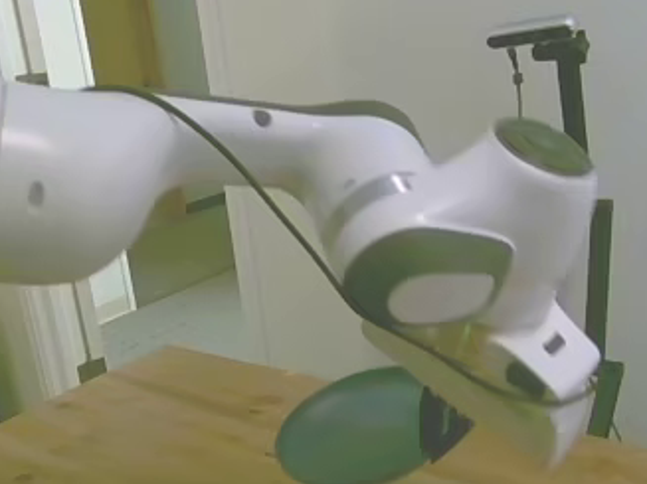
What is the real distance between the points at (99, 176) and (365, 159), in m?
0.198
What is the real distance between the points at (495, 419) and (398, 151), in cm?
23.7
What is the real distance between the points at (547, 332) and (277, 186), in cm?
22.3
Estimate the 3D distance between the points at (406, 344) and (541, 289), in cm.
16.1
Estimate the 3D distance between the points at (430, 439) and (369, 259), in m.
0.286
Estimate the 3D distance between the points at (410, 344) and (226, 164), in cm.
23.5
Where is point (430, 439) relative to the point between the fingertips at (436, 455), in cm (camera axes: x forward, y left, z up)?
-2.2, 1.0, 2.0
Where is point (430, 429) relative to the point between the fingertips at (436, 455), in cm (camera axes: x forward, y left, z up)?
-2.8, 1.1, 3.0
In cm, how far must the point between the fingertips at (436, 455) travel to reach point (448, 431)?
5.5
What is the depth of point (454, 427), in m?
0.671
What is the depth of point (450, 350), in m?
0.586
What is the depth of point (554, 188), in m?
0.475
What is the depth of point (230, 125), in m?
0.518
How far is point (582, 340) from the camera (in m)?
0.577
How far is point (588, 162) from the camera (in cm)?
48.8
